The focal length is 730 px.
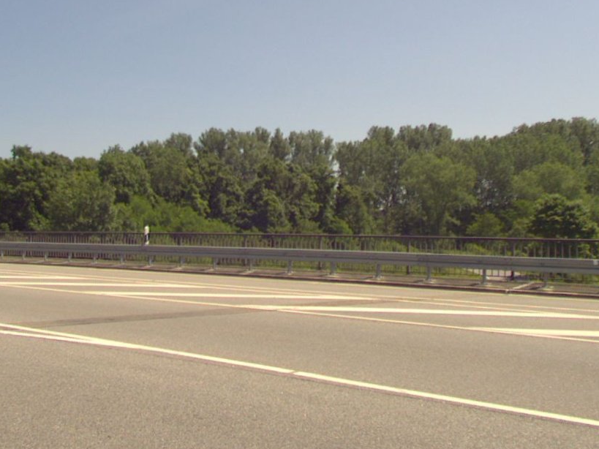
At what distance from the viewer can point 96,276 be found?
66.8 ft

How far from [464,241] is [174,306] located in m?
8.65

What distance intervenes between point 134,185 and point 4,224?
12.4 metres

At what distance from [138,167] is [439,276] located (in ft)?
179

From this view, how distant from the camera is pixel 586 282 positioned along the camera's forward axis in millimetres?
17066

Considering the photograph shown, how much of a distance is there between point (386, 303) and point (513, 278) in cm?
544

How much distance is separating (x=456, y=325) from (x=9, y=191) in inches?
2268

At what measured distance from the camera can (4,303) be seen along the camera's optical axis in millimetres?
12414

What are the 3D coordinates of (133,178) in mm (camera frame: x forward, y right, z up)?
(68569, -15988, 4291)

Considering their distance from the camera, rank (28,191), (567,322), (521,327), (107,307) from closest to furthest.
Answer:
(521,327) → (567,322) → (107,307) → (28,191)

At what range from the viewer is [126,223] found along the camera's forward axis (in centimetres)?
6104

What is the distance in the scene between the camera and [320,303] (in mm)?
13304

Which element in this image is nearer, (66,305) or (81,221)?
(66,305)

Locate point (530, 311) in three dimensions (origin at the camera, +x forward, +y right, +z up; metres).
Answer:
(12.64, 3.77, -1.38)

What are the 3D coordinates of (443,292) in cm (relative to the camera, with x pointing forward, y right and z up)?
(1647, 310, -144)

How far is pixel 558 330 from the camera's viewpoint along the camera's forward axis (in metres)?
9.96

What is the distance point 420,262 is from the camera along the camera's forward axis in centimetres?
1780

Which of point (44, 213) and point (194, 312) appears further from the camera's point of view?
point (44, 213)

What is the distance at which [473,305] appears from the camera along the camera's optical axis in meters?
13.5

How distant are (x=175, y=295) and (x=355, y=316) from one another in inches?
186

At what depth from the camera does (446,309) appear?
12.7 meters

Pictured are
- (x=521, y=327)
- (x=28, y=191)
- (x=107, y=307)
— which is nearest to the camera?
(x=521, y=327)

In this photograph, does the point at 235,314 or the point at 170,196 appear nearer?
the point at 235,314
